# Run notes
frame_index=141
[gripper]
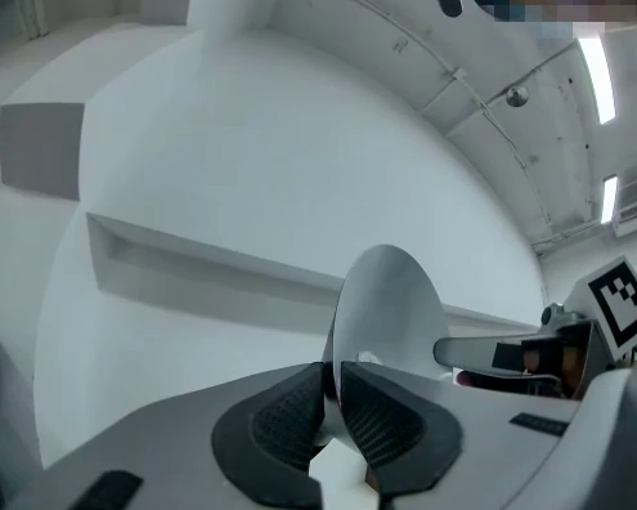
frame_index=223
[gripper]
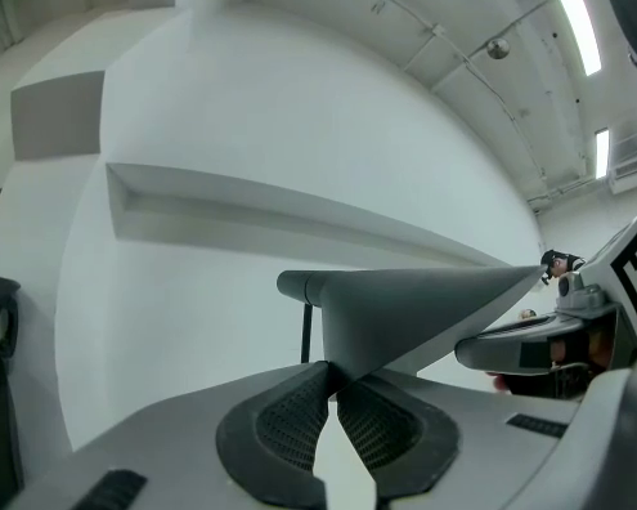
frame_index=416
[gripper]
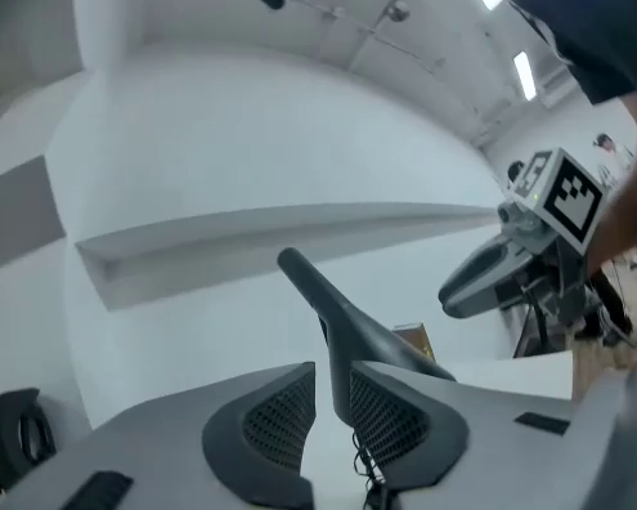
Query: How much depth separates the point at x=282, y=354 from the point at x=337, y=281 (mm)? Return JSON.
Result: {"value_mm": 186}
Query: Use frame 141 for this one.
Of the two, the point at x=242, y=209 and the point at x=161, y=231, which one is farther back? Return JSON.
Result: {"value": "point at x=242, y=209"}
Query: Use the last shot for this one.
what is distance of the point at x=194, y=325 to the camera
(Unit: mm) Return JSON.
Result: {"value_mm": 487}
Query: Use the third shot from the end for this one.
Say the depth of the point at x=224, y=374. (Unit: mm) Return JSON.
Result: {"value_mm": 436}
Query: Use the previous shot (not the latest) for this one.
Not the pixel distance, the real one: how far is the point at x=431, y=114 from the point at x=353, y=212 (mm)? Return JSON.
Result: {"value_mm": 1289}
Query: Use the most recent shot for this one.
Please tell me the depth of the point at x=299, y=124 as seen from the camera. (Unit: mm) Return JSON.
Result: {"value_mm": 783}
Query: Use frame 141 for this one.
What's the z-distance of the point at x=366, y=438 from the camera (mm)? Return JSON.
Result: {"value_mm": 72}
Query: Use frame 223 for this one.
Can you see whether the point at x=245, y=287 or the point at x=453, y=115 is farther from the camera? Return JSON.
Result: {"value": "point at x=453, y=115"}
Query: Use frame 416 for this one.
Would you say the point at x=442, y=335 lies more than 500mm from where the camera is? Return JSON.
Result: {"value": true}
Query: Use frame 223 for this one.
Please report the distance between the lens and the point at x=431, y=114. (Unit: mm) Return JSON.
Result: {"value_mm": 1156}
